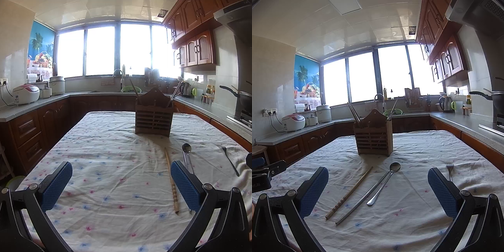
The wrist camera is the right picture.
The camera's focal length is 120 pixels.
Find the real distance, not the image one, between the metal chopstick near (x=363, y=198) and the fork near (x=450, y=169).
248 mm

What is the depth value of the metal chopstick near (x=363, y=198)?
229 mm

Tell me which of point (x=419, y=209) and the metal spoon near (x=384, y=182) sits nearer to the lens.
point (x=419, y=209)

Please tell me the depth of the white floral cloth near (x=414, y=213) as seen from the camera.
171 mm

What's the z-distance of the fork near (x=450, y=169) from the camera?
281 mm

